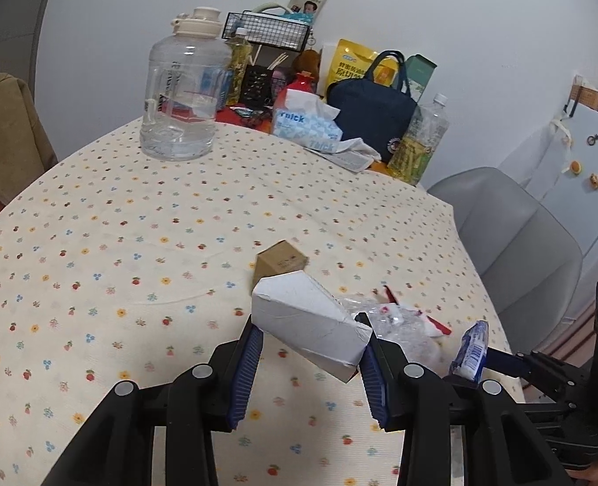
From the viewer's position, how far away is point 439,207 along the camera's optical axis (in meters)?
0.536

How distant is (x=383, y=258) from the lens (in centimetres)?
31.8

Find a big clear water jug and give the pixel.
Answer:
[184, 99]

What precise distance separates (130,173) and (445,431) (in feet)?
1.249

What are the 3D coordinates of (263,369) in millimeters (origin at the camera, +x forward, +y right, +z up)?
(172, -25, -87)

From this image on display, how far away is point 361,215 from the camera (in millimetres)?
386

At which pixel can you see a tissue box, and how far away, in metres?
(306,125), 0.505 metres

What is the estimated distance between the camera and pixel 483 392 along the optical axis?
56 mm

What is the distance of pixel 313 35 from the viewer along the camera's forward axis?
727 millimetres

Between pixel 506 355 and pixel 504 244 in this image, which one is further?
pixel 504 244

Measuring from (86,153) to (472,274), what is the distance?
637 mm

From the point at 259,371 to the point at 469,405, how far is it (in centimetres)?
14.2

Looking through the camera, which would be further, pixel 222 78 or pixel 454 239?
pixel 454 239

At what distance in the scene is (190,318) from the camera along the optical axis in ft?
0.603

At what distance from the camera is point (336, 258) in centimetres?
28.8

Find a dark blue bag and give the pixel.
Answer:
(373, 107)

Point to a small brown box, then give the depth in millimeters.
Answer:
(280, 263), 192 millimeters

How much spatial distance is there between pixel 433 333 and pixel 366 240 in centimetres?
14.6

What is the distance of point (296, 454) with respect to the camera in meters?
0.130

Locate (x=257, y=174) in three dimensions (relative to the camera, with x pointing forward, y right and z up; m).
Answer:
(0.384, -0.061, 0.100)

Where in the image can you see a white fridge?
[592, 169]

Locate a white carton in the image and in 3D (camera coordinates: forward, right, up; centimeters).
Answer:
(311,323), at (10.7, 0.5, -3.3)

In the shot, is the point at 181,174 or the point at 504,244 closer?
the point at 181,174
